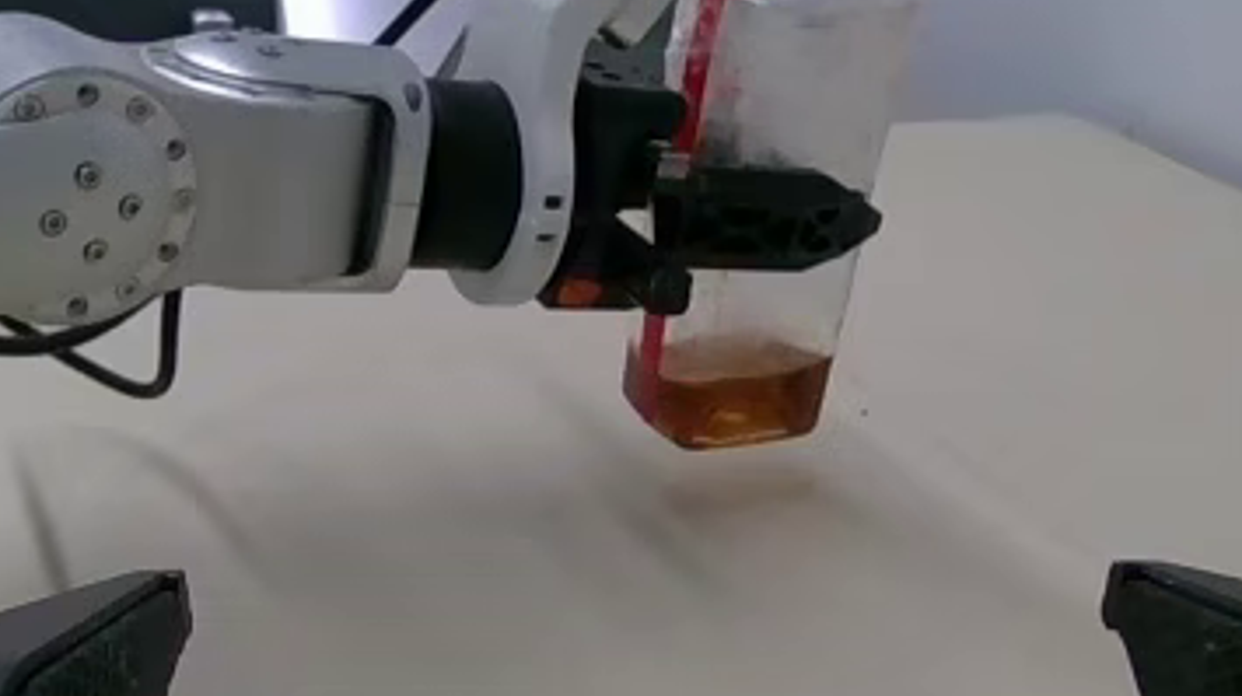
Guess how far the bottle at (785, 54) is from the lens. Measure in meters.
Answer: Around 0.36 m.
The drink at (722, 393) is how far from the bottle at (785, 54) (meters)?
Answer: Around 0.11 m.
Distance of the drink at (722, 393) from the lens (meters)?
Answer: Around 0.43 m.
The drink at (722, 393), length end to end (meters)?
Answer: Around 0.06 m.
